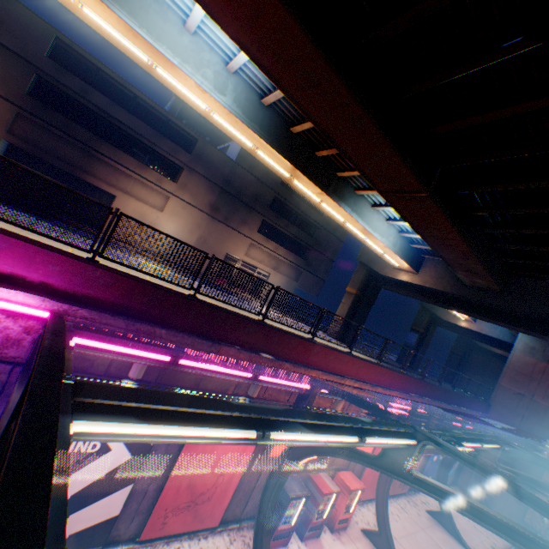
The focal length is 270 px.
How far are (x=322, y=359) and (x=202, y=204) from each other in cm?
2147

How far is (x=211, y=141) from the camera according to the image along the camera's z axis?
56.3 m

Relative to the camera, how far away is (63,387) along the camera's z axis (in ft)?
7.49

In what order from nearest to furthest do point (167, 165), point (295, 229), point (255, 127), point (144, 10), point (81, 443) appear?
point (81, 443), point (144, 10), point (255, 127), point (167, 165), point (295, 229)

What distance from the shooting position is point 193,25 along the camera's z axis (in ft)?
30.4

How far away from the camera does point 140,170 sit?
2362 cm

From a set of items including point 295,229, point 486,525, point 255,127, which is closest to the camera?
point 486,525

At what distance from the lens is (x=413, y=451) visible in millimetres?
6223

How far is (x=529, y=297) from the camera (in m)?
15.6

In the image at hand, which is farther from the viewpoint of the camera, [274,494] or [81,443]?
[274,494]

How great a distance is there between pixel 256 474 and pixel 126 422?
911 centimetres

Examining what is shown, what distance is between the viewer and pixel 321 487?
10.7 m

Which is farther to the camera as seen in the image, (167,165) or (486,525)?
(167,165)

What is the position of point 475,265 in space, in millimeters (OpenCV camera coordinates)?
(10586, -474, 14445)

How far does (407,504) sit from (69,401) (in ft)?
69.9

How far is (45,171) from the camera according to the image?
71.9 feet

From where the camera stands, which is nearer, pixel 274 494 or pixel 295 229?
pixel 274 494

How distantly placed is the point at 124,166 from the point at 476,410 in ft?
113

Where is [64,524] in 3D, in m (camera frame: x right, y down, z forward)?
(-0.94, 1.13, 1.24)

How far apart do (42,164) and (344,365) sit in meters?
26.8

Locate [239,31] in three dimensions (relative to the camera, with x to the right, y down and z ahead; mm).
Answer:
(-889, -6222, 7023)

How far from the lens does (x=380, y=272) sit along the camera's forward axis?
77.1 feet

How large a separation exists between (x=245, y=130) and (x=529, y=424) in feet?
93.7
